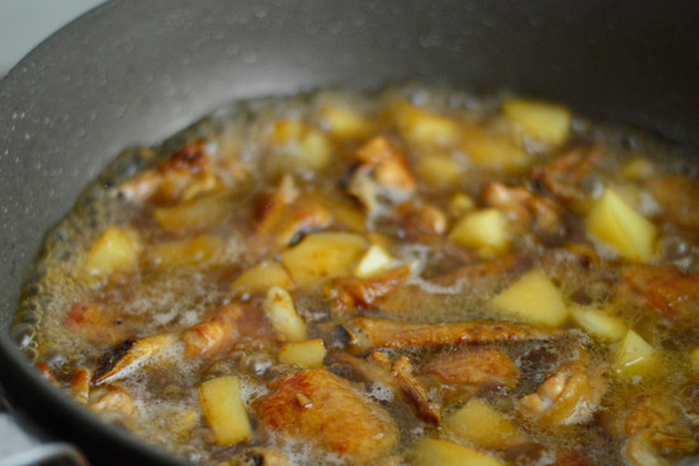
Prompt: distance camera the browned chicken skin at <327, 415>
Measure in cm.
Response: 45.7

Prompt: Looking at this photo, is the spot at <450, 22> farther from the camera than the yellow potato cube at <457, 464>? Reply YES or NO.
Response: YES

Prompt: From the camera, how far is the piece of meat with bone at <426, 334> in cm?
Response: 50.2

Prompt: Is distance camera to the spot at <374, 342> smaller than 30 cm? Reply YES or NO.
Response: NO

